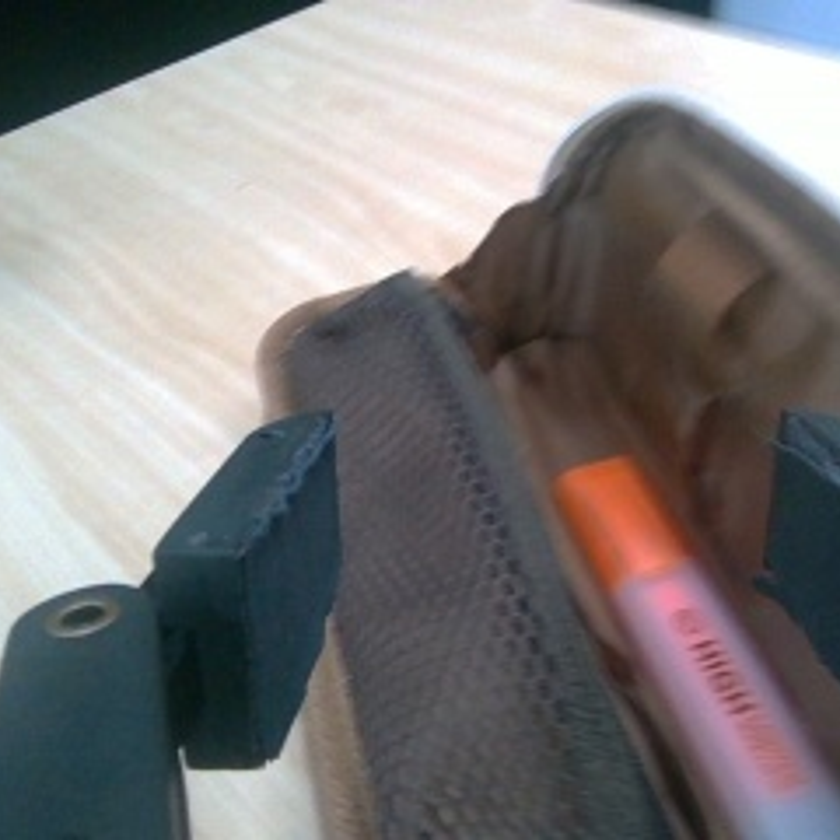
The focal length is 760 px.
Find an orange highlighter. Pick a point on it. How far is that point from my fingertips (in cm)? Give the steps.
Where the fingertips would meet: at (548, 463), depth ≈ 11.2 cm
Orange highlighter: at (775, 796), depth ≈ 15.6 cm
Forward = object depth − fingertip depth = 15.6 − 11.2 = 4.4 cm
Right of the fingertips ≈ 5.0 cm
Down from the fingertips ≈ 7.1 cm
Straight-line distance = √(forward² + right² + down²) = √(4.4² + 5.0² + 7.1²) = 9.7 cm
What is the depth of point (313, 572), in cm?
8.8
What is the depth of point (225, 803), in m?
0.183
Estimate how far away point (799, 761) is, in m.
0.160
